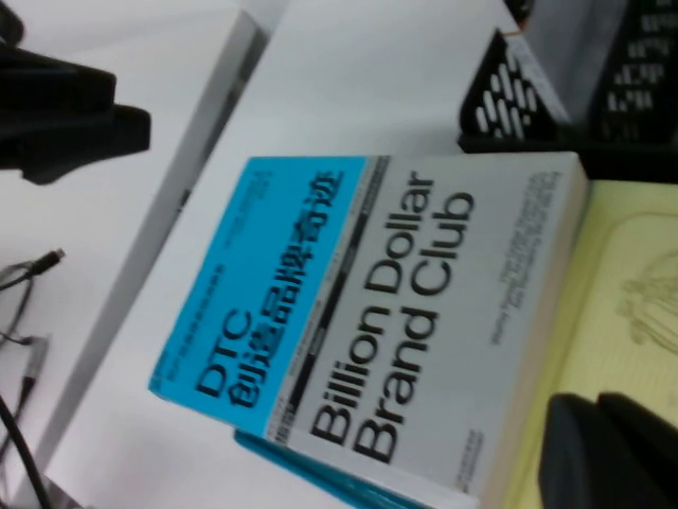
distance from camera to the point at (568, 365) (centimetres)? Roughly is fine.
approx. 28cm
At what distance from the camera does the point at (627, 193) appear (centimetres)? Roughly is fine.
approx. 30cm
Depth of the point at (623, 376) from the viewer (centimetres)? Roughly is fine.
approx. 27cm
